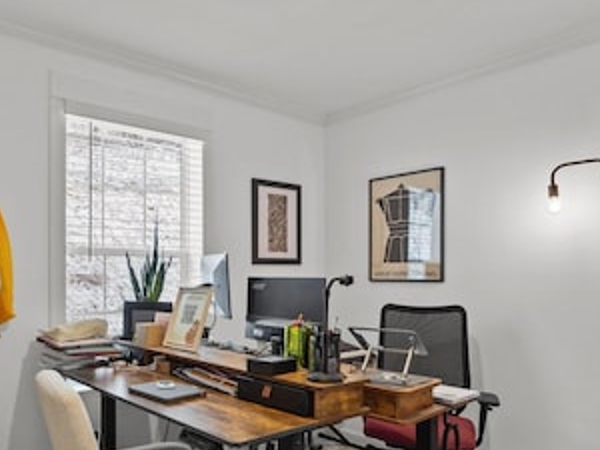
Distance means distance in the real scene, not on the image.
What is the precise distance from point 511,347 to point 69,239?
266cm

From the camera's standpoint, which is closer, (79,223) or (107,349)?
(107,349)

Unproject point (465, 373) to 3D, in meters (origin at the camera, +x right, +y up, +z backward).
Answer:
(0.85, -0.82, -3.04)

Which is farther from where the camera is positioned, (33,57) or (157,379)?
(33,57)

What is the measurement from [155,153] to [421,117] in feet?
6.04

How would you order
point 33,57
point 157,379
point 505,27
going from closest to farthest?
point 157,379, point 33,57, point 505,27

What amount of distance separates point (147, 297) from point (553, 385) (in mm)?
2319

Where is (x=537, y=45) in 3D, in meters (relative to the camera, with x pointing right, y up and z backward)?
(1.24, 0.97, -3.32)

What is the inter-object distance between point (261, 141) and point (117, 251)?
1430mm

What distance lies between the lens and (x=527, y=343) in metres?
3.29

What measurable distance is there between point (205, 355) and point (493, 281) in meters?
2.00

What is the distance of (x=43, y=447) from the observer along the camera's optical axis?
2.42 m

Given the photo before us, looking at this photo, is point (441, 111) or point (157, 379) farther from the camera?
point (441, 111)

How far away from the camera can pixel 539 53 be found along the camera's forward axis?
11.0 ft

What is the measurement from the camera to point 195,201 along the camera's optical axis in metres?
3.43

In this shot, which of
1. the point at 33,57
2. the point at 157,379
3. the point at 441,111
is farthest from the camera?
the point at 441,111

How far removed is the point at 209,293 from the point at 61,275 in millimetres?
965

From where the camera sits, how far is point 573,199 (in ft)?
10.5

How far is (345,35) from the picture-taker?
3041mm

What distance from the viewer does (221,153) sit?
3.59m

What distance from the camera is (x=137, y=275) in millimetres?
3046

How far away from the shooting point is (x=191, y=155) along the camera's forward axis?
344 centimetres

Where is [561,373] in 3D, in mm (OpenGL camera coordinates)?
(1371, -831, -3162)
